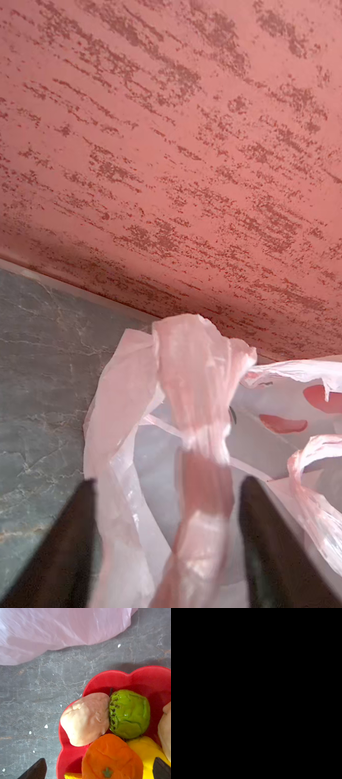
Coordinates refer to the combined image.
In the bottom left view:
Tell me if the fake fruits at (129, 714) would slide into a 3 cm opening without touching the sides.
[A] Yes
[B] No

B

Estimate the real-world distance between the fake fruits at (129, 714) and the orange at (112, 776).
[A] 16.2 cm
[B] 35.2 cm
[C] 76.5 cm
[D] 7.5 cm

D

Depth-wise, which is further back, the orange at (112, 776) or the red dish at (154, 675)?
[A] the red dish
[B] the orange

A

